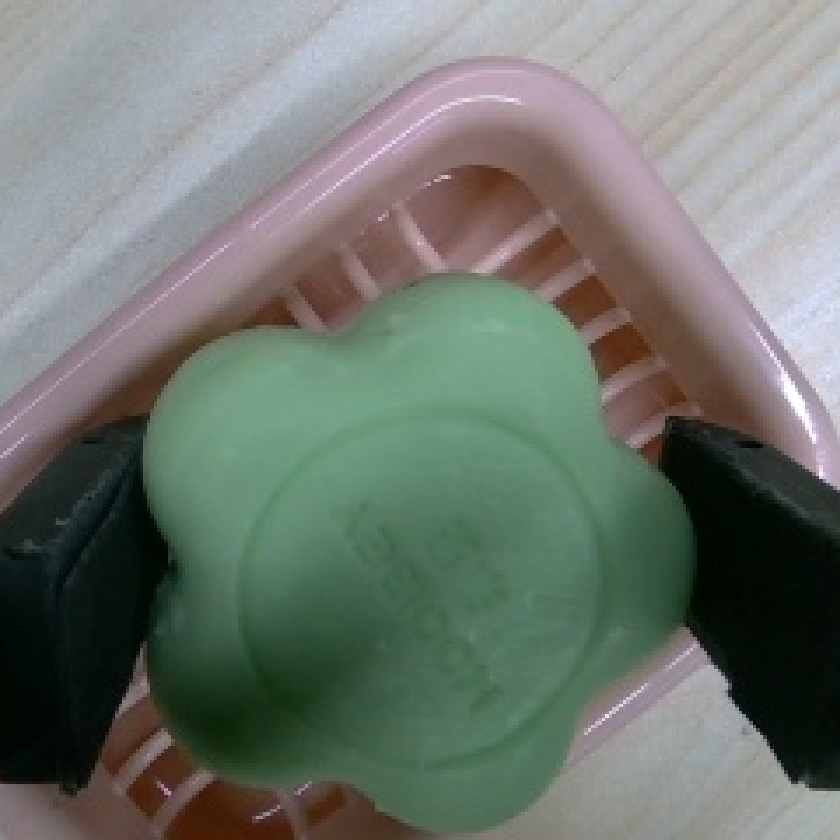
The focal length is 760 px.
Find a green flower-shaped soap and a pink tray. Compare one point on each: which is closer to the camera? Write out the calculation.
Green flower-shaped soap: at (432, 544), depth ≈ 7.2 cm
Pink tray: at (488, 180), depth ≈ 11.6 cm
Compare the depths: 7.2 < 11.6
Closer: green flower-shaped soap
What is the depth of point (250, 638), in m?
0.074
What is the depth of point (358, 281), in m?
0.115
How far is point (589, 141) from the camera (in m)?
0.099
